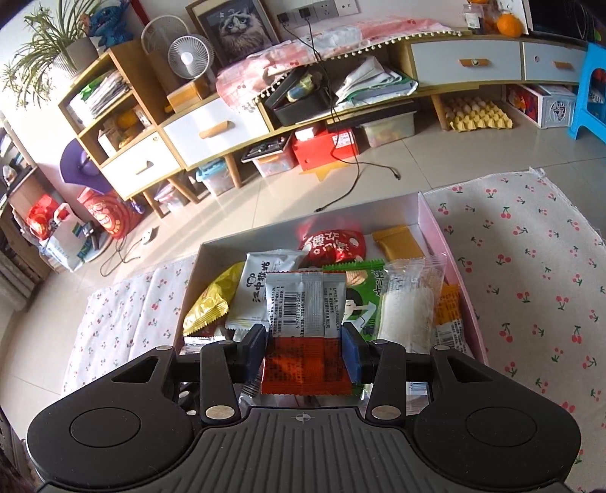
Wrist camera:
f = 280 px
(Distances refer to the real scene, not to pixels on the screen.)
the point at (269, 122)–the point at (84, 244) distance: 133.9 cm
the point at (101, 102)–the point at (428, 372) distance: 119.8 cm
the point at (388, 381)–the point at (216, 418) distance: 4.5 cm
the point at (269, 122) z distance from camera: 88.1 cm
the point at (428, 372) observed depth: 8.0 cm
